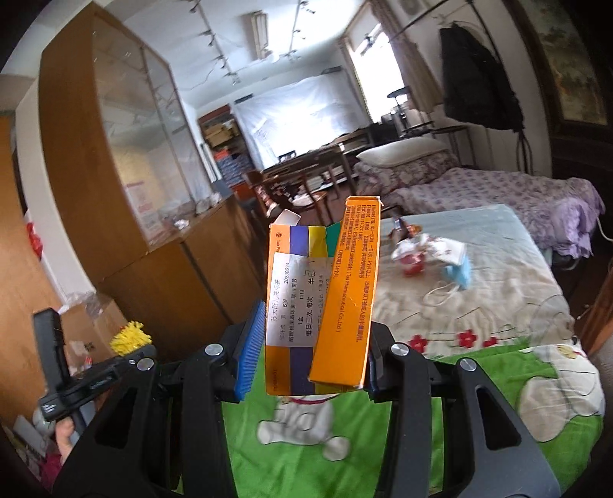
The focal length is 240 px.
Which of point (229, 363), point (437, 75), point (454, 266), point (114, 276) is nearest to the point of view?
point (229, 363)

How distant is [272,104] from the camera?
3.356 metres

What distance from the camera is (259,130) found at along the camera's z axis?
11.377 feet

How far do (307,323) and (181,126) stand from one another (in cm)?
190.1

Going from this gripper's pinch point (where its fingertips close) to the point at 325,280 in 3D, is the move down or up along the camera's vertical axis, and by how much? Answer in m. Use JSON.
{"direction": "up", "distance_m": 0.020}

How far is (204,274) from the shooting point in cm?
79.1

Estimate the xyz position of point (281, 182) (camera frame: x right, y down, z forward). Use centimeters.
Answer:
(-17.8, -42.5, 157.1)

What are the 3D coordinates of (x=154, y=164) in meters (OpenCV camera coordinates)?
(-0.734, -0.390, 0.917)

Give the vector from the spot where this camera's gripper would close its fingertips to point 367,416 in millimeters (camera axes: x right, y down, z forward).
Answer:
(55, 121, 41)

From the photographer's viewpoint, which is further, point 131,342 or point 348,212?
point 131,342

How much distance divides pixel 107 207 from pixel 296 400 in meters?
0.884

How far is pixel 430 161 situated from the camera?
1552mm

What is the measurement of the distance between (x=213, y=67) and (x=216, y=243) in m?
2.834

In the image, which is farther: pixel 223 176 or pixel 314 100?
pixel 223 176

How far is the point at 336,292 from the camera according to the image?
9.2 centimetres

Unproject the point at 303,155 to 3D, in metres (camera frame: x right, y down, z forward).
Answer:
(-0.036, -0.921, 2.315)

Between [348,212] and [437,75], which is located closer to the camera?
[348,212]

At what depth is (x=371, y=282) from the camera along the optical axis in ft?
0.308

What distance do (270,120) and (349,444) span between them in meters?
3.991

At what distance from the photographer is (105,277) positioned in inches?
27.24

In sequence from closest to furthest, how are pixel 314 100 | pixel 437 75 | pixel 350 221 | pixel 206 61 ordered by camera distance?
1. pixel 350 221
2. pixel 437 75
3. pixel 206 61
4. pixel 314 100

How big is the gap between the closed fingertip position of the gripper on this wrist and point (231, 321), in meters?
0.826

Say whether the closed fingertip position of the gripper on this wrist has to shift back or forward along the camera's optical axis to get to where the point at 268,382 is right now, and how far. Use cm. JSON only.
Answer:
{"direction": "back", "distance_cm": 4.1}

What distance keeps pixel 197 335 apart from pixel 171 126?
1288 millimetres

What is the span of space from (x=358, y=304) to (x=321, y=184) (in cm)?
391.6

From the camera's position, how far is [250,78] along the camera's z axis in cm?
309.8

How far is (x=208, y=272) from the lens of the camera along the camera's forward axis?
834 mm
